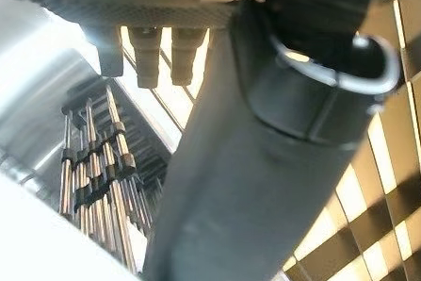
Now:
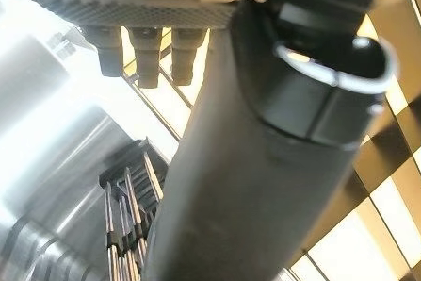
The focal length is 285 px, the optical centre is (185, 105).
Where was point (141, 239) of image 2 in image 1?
[94, 154]
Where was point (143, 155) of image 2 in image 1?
[106, 88]
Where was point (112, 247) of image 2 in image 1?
[67, 161]
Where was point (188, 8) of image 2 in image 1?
on the gripper
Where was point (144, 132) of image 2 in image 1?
hidden
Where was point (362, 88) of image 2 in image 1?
on the gripper
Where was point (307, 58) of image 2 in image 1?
on the gripper
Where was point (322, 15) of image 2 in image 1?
on the gripper
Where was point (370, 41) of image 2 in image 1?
on the gripper
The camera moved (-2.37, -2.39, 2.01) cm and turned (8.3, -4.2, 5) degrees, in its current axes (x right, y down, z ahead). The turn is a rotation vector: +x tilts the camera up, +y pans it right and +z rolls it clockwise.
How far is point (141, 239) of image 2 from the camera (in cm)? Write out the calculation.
In image 1: (94, 154)
Lens distortion: small
Corrected for the turn = (94, 154) rotated by (-8.3, 4.2, -5) degrees = (120, 204)
Shift in y = 204 − 239 = -35 px
Pixels from centre = 204 − 105 = 99 px
Depth = (focal length × move down − pixels from centre × move ahead) / shift = (285 × (-2.39) − 99 × 2.01) / (-35) = (-681.15 − 198.99) / (-35) = -880.14 / (-35) = 25.1 cm
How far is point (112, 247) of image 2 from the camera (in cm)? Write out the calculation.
In image 1: (67, 161)
Lens distortion: small
Corrected for the turn = (67, 161) rotated by (-8.3, 4.2, -5) degrees = (94, 213)
Shift in y = 213 − 247 = -34 px
Pixels from centre = 213 − 105 = 108 px
Depth = (focal length × move down − pixels from centre × move ahead) / shift = (285 × (-2.39) − 108 × 2.01) / (-34) = (-681.15 − 217.08) / (-34) = -898.23 / (-34) = 26.4 cm
